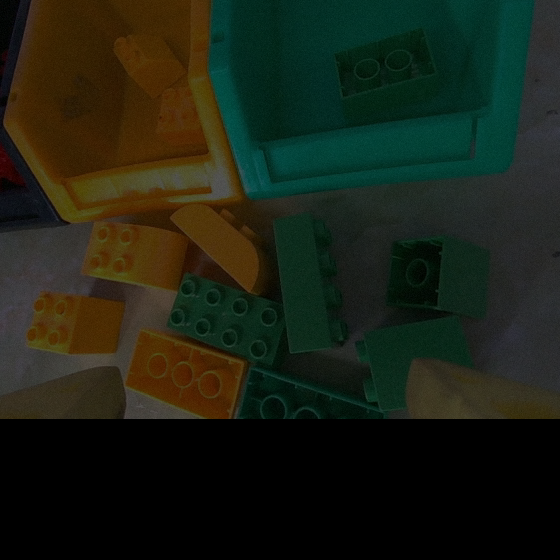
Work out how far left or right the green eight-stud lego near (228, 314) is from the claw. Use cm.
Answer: Left 1.7 centimetres.
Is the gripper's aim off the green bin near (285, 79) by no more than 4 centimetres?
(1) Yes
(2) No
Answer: (2)
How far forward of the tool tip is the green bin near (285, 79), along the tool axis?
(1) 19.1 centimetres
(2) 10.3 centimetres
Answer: (1)
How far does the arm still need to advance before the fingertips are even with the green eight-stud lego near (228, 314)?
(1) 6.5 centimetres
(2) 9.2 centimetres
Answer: (2)
